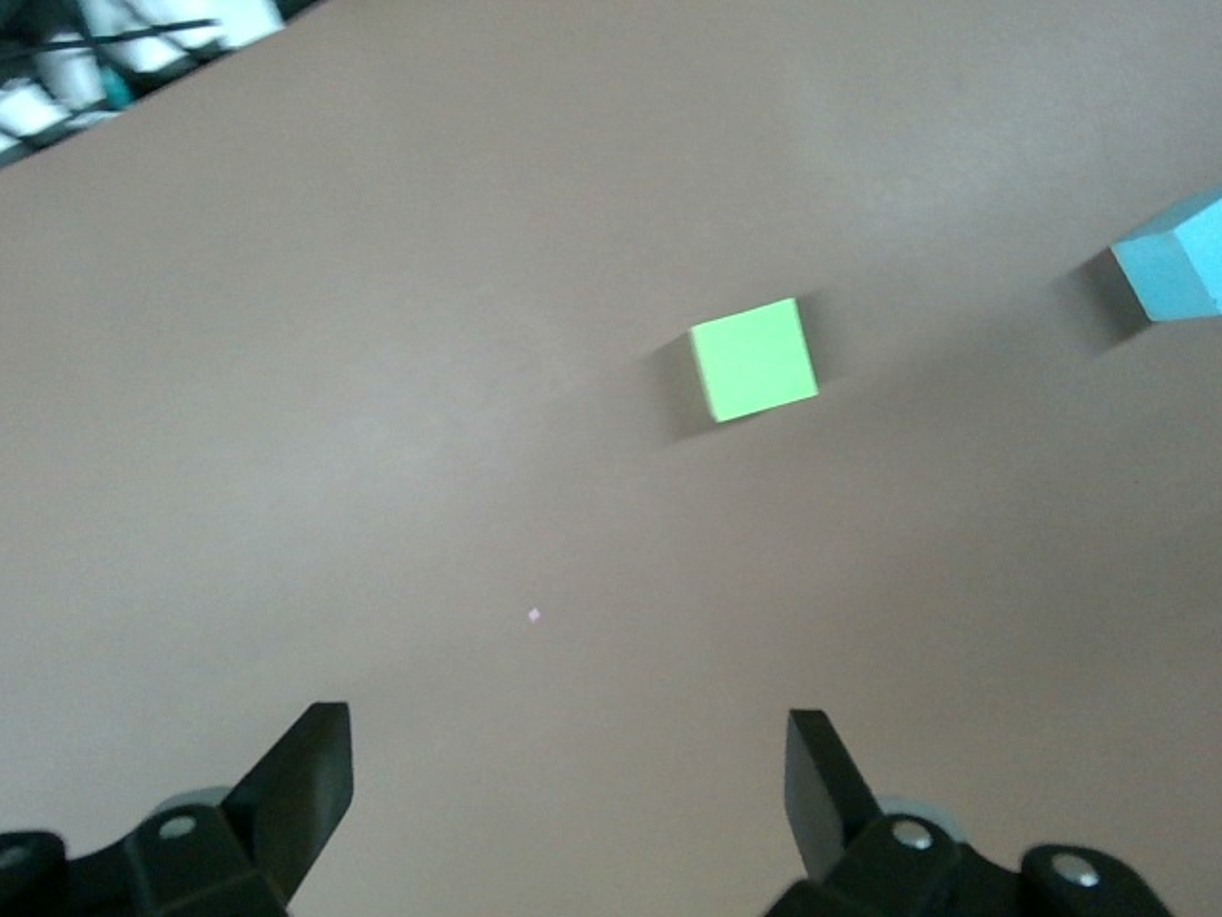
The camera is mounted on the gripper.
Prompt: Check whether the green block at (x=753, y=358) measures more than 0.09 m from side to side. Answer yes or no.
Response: no

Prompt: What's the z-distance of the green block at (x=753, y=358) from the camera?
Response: 45 cm

